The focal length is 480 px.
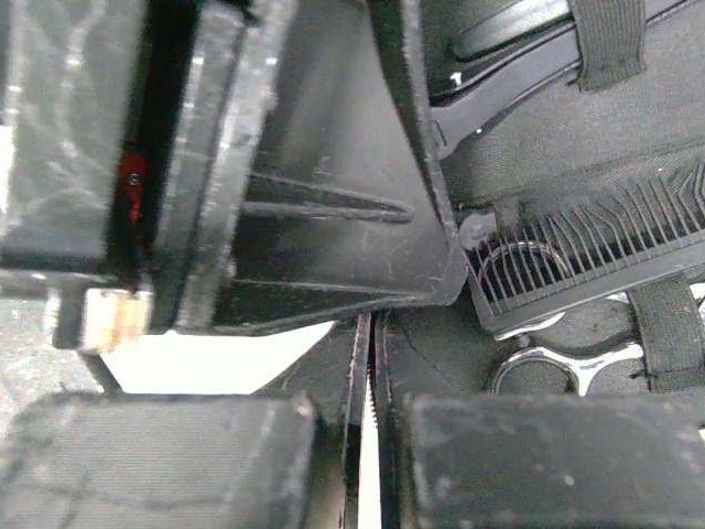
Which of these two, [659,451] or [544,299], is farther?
[544,299]

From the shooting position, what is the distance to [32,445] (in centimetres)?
3.4

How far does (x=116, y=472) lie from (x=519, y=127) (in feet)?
0.449

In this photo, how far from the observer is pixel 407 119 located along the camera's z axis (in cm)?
9.5

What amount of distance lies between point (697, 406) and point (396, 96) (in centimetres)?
11.6

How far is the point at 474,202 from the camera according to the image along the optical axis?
0.143 m

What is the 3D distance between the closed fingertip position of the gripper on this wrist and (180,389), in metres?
0.086

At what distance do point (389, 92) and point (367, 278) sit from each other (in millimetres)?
41

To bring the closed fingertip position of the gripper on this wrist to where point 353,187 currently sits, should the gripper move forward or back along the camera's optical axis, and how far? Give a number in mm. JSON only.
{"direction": "back", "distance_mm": 51}

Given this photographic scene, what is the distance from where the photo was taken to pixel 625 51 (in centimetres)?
12.0

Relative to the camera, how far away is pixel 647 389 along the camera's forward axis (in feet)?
0.420

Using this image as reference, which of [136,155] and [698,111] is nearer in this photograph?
[136,155]

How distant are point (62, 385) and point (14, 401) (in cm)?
2.8

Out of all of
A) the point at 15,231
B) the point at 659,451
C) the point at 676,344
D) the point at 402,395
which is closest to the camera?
the point at 659,451

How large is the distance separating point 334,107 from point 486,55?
0.186 ft

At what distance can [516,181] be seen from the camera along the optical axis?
0.458 feet

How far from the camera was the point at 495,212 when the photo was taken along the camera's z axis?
0.443ft

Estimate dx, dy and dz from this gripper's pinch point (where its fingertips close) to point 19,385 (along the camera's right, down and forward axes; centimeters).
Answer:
(-14.9, 3.4, 6.2)

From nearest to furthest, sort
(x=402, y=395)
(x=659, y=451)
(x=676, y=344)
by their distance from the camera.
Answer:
(x=659, y=451), (x=402, y=395), (x=676, y=344)

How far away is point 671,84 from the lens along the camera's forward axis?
0.126 metres

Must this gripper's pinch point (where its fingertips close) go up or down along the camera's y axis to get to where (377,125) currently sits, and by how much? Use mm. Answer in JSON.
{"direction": "up", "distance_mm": 45}

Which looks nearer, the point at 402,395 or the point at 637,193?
the point at 402,395

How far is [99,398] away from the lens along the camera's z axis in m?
0.036

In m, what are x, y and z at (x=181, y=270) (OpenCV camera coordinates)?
(-0.026, 0.001, 0.073)

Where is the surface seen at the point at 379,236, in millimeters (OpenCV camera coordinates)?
(6, -6, 107)

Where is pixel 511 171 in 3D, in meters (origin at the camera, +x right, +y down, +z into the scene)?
(0.048, -0.028, 0.140)

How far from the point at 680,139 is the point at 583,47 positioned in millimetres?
39
